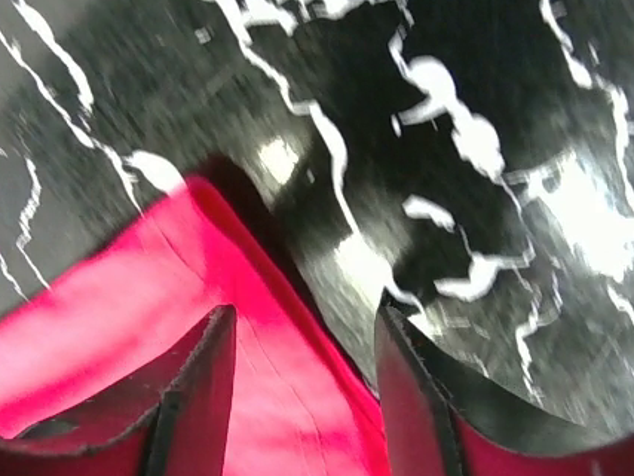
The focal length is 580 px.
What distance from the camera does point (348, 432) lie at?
0.176m

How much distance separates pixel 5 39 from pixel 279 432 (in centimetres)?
13.3

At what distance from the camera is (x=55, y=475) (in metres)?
0.046

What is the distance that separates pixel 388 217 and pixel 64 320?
0.111 metres

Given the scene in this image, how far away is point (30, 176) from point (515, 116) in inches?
4.94

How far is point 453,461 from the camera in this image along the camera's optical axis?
0.234 ft

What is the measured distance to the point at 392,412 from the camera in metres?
0.122

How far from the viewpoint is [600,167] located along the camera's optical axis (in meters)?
0.119

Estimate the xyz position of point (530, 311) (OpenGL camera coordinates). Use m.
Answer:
(0.052, -0.018, -0.141)

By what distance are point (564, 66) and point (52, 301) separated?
157 mm

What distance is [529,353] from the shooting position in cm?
14.8

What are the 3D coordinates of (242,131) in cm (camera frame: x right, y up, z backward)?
(-1.7, 2.5, -13.5)

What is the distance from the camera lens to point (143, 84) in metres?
0.135

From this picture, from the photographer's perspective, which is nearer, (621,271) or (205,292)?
(621,271)

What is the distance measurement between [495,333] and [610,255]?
0.034m

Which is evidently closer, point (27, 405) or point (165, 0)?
point (165, 0)

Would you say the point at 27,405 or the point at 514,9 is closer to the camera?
the point at 514,9

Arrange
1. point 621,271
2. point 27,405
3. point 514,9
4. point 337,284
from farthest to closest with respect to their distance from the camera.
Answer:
point 27,405, point 337,284, point 621,271, point 514,9

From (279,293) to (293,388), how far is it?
0.034 metres

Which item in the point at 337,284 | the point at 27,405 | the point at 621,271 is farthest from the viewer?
the point at 27,405

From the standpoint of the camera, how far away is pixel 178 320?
170 millimetres

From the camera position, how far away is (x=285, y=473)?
0.192 m

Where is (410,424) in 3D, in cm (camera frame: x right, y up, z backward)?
(1.6, -3.2, -10.1)
